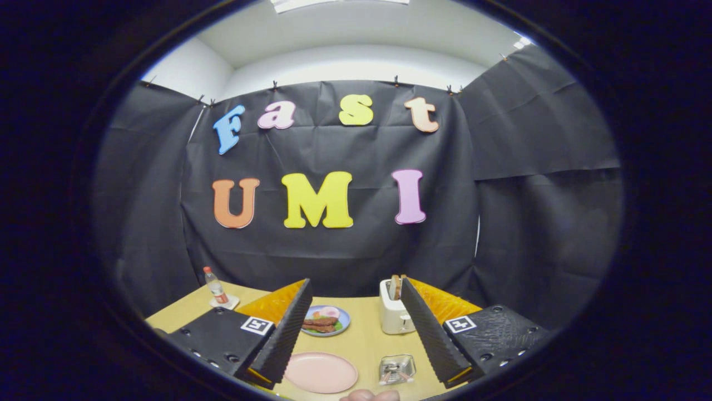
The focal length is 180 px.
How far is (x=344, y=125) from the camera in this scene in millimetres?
860

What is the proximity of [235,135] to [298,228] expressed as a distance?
76.2 cm

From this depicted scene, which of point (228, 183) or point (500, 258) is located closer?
point (500, 258)

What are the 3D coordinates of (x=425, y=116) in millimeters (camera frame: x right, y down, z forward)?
(388, -608, 900)

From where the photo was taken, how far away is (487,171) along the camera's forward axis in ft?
2.55

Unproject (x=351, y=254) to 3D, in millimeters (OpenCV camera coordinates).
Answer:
(-47, 272, 820)

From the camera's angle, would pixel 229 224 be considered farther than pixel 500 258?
Yes

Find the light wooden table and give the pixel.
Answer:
(367, 345)

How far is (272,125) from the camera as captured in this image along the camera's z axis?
0.82 meters

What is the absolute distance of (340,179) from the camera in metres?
0.84

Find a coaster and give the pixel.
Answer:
[228,306]

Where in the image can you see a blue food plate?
(326, 321)

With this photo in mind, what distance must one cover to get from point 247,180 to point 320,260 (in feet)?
1.99

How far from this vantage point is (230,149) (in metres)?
0.80

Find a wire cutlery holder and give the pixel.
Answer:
(396, 368)

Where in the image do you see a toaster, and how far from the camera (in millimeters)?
[394, 313], 413 millimeters

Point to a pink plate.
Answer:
(321, 372)

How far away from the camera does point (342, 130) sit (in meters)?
0.85

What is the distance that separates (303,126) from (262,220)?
0.60 m

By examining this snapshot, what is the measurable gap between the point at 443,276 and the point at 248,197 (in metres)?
1.14

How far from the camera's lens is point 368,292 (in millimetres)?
817

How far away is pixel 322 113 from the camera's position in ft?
2.78
